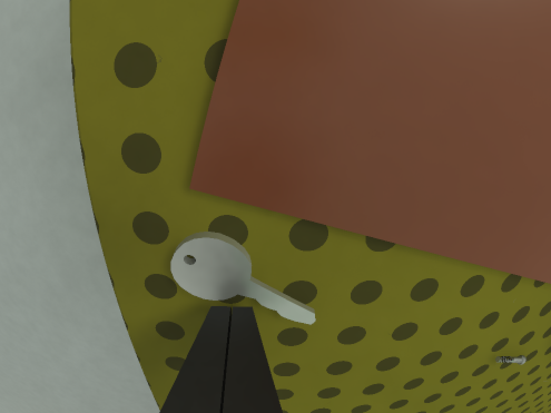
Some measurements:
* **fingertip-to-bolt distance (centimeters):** 17.6
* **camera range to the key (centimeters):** 10.3
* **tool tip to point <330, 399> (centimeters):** 9.0
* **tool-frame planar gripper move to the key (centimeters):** 0.1 to the left, 1.9 up
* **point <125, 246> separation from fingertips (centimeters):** 4.5
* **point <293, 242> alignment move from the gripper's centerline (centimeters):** 2.0 to the right, 3.0 up
